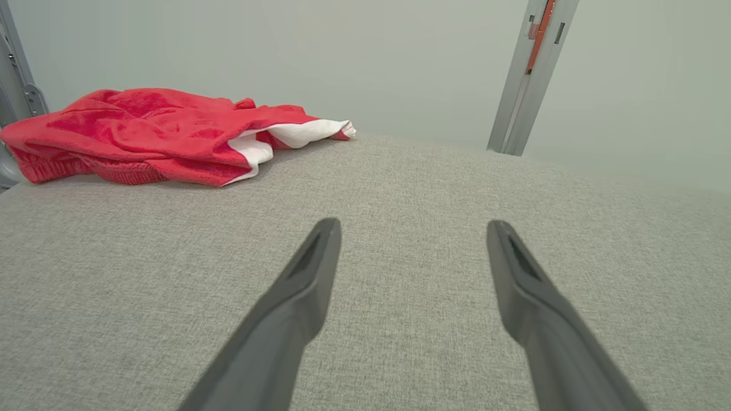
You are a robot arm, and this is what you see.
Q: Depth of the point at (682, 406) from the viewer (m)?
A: Estimated at 0.178 m.
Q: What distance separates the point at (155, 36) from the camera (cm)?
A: About 73.0 cm from the camera.
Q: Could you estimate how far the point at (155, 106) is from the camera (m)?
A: Close to 0.413 m.
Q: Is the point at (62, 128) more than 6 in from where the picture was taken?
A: Yes
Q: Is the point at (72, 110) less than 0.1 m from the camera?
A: No
